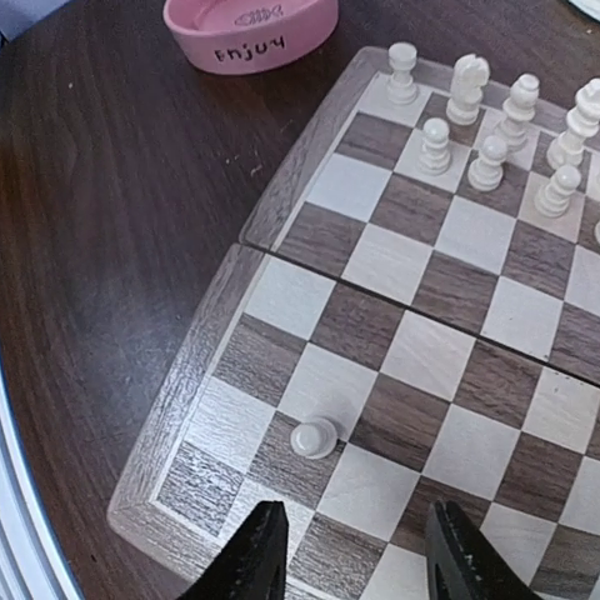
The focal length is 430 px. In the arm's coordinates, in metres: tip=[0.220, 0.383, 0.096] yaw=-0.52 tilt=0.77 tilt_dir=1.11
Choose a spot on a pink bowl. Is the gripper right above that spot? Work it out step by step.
Pink bowl: pixel (250, 28)
Spot straight below the gripper: (366, 496)
Error right in the picture ≈ -0.062 m
Error up in the picture ≈ 0.246 m
Picture right, in the arm's axes = (cos(yaw), sin(yaw)) = (cos(-0.52), sin(-0.52)) = (0.868, -0.497)
Picture up, in the arm's axes = (-sin(yaw), cos(yaw)) = (0.497, 0.868)
Move = error right × picture right + error up × picture up = -0.062 × (0.868, -0.497) + 0.246 × (0.497, 0.868) = (0.068, 0.244) m
New position = tip + move = (0.220, 0.383) + (0.068, 0.244) = (0.288, 0.627) m
Distance to move = √(0.068² + 0.244²) = 0.253 m
Lined up (within 0.02 m)? 0.253 ≥ 0.02, so no
